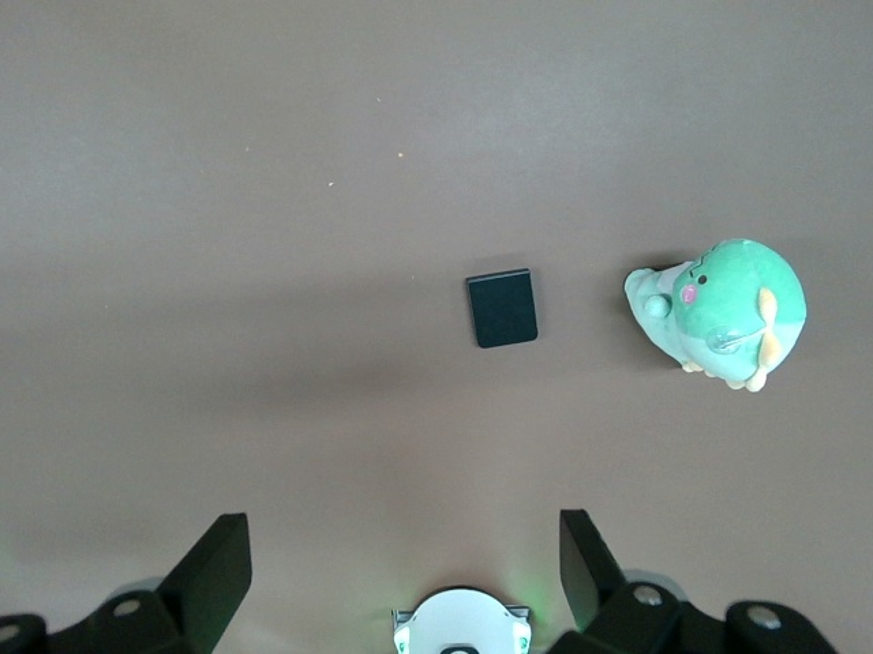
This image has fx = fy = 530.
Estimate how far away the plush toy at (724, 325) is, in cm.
46.9
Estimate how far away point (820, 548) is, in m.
0.680
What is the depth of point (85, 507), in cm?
70.3
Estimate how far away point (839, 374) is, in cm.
61.8
